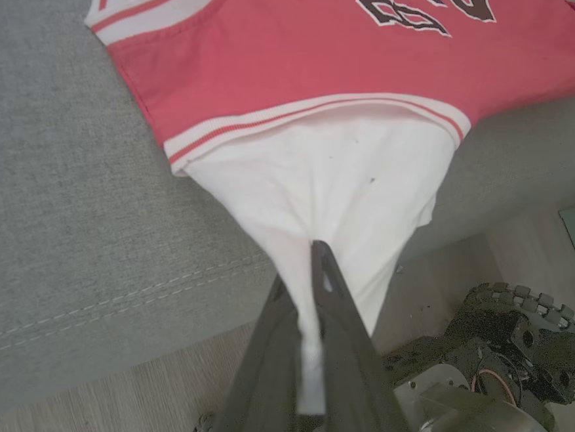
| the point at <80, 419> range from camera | 420 mm |
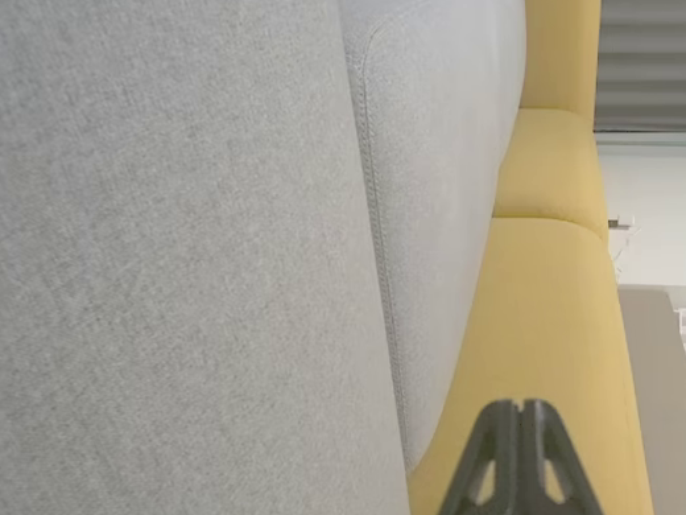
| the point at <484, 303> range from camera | 1315 mm |
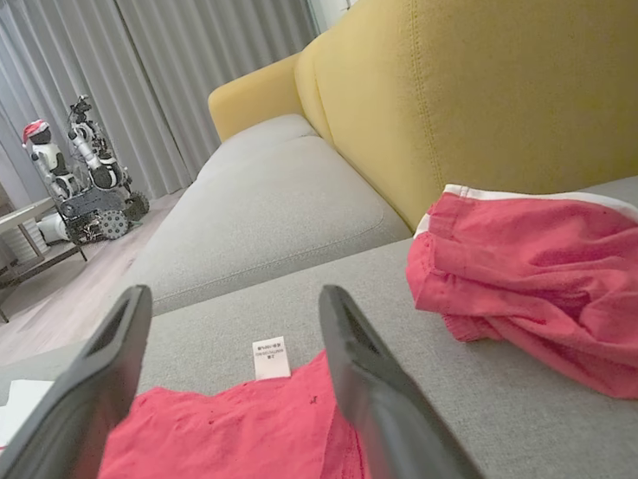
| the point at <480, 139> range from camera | 599 mm |
